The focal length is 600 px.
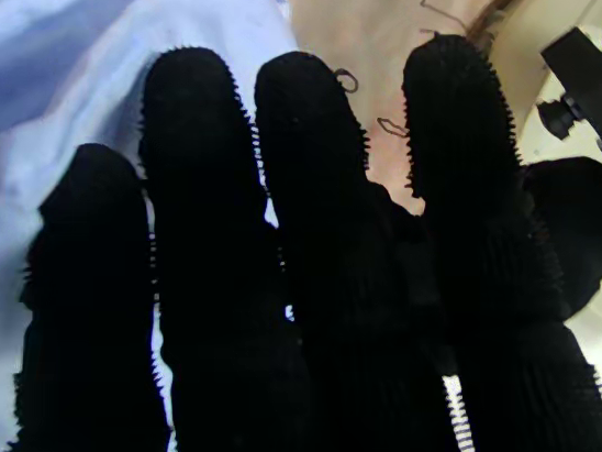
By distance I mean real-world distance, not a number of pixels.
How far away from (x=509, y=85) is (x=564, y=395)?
1.130ft

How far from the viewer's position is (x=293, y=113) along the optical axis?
102 mm

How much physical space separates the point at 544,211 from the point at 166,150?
0.183 meters

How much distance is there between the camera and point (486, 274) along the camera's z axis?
0.094 m

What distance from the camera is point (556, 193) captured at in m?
0.242

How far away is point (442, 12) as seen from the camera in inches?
13.07

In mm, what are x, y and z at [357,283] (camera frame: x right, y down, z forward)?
(9, 9, 94)

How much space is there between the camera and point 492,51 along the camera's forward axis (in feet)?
1.284

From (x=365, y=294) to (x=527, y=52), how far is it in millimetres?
341

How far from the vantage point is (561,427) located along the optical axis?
3.33 inches

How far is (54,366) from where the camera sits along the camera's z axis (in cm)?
9.6

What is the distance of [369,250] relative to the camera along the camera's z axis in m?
0.097

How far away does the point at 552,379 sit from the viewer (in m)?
0.088

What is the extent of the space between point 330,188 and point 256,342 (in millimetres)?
27

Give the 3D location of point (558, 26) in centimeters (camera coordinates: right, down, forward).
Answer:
(17.1, -13.2, 37.0)

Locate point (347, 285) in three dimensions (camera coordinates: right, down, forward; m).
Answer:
(0.008, 0.009, 0.094)
